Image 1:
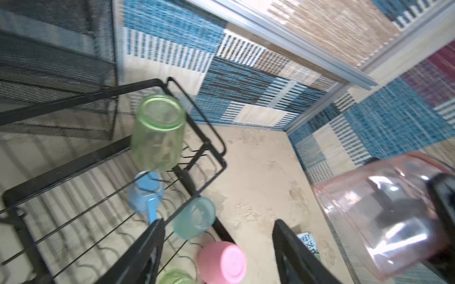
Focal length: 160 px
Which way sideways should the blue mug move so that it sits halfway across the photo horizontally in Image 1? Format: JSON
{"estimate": "right"}

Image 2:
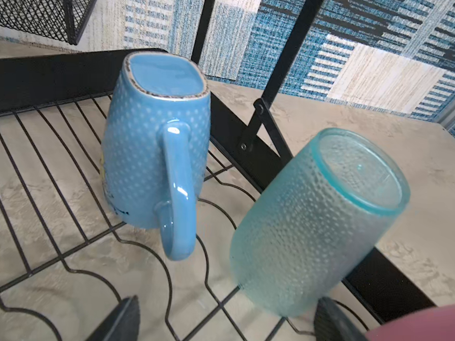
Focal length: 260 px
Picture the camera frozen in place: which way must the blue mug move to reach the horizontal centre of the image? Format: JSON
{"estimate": "right"}

